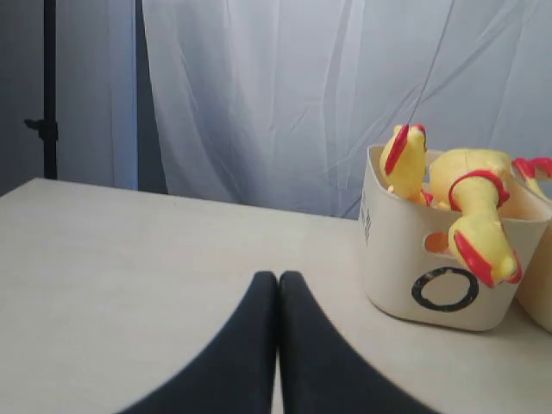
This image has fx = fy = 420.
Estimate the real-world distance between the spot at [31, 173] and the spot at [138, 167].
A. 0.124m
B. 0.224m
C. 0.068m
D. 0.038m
B. 0.224m

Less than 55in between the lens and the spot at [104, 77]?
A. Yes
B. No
A. Yes

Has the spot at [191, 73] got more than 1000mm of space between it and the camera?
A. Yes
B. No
B. No

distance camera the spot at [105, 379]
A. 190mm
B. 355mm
B. 355mm

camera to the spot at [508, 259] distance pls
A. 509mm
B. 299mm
B. 299mm

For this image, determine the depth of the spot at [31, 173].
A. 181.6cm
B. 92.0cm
B. 92.0cm

